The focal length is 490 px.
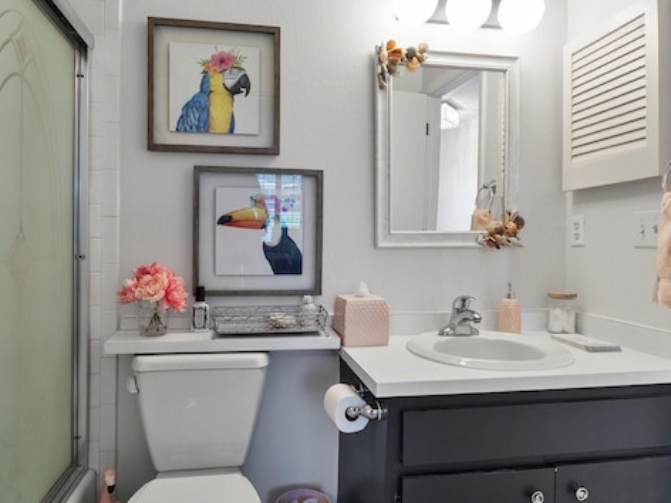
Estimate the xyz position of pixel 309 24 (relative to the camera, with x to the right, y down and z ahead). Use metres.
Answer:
(-0.09, -0.78, 1.69)

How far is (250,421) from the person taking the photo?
1457 millimetres

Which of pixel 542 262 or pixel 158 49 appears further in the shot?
pixel 542 262

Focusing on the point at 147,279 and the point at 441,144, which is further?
the point at 441,144

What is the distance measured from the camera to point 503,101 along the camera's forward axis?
183 centimetres

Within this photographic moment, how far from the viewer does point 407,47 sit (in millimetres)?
1740

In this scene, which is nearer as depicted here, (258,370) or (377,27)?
(258,370)

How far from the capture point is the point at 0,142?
1.02 m

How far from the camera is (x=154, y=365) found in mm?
1380

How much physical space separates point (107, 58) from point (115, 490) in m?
1.40

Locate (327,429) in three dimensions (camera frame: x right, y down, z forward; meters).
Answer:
(-0.03, 0.62, 1.70)

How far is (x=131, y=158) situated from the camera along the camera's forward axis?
1583mm

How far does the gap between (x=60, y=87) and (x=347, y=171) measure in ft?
3.01

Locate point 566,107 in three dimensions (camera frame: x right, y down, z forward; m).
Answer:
(0.83, -0.52, 1.79)

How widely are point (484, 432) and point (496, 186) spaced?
94 cm

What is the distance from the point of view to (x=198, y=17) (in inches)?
63.5

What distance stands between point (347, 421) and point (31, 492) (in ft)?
2.68

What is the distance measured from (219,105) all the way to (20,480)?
1188mm

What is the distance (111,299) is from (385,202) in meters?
0.97

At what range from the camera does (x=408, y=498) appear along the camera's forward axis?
1.20m

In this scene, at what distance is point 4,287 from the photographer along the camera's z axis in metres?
1.06
